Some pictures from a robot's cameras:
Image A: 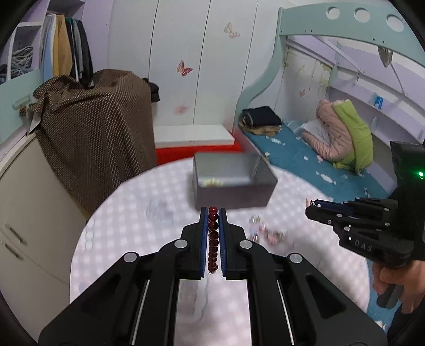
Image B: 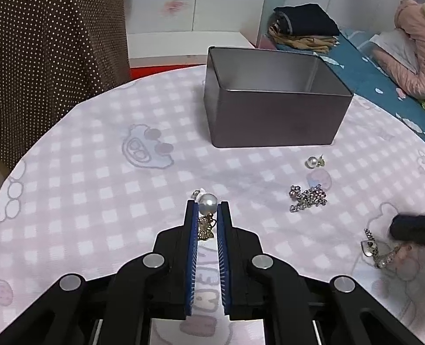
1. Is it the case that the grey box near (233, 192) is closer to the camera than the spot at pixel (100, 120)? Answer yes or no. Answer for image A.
Yes
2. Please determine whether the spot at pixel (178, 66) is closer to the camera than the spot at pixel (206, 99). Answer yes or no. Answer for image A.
Yes
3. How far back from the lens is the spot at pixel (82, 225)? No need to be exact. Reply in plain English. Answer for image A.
Measured from the camera, the spot at pixel (82, 225) is 745 millimeters away.
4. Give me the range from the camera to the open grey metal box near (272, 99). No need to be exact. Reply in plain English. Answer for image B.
From the lens, the open grey metal box near (272, 99) is about 230 millimeters away.
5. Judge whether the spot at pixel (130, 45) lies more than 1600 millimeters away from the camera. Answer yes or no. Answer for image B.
No
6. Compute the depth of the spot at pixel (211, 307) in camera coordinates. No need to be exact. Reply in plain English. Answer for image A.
The picture puts the spot at pixel (211, 307) at a depth of 157 millimeters.
